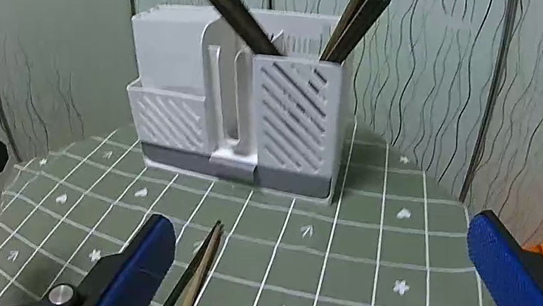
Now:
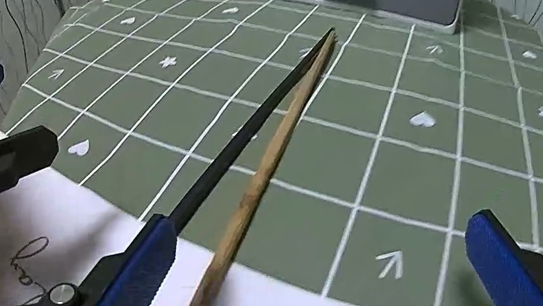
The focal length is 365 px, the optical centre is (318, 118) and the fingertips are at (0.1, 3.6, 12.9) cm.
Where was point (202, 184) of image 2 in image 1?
out of view
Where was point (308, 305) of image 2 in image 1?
out of view
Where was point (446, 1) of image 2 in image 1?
[319, 181]
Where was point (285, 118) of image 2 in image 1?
out of view
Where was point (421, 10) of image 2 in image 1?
[299, 189]
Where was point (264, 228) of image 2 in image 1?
out of view
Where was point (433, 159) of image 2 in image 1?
out of view
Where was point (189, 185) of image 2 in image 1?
out of view
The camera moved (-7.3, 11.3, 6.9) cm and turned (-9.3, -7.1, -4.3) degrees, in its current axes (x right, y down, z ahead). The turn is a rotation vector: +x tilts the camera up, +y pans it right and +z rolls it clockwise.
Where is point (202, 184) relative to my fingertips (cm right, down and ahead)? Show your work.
In image 1: out of view, so can't triangulate
Depth ≈ 18.0 cm
Right of the camera ≈ -6.0 cm
Down from the camera ≈ 3.4 cm
From the fingertips = (right, down, depth) - fingertips = (-6.0, 3.4, 18.0) - (0.1, 3.6, 12.9) = (-6.1, -0.2, 5.1) cm
Between the fingers? no
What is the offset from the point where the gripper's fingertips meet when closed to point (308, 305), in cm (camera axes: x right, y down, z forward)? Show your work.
In image 1: out of view, so can't triangulate
Depth ≈ 13.6 cm
Right of the camera ≈ -0.4 cm
Down from the camera ≈ 7.7 cm
From the fingertips = (right, down, depth) - fingertips = (-0.4, 7.7, 13.6) - (0.1, 3.6, 12.9) = (-0.5, 4.1, 0.7) cm
Between the fingers? no
